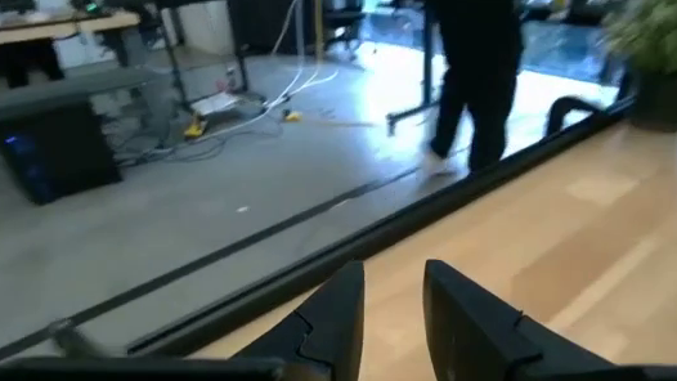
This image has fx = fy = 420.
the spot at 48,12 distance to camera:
2.3 meters
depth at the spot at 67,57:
2.6 meters
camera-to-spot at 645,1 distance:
0.5 meters
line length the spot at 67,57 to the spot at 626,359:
3.1 meters
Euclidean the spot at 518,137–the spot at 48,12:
2.7 meters
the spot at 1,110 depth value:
1.9 meters
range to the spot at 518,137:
2.4 meters
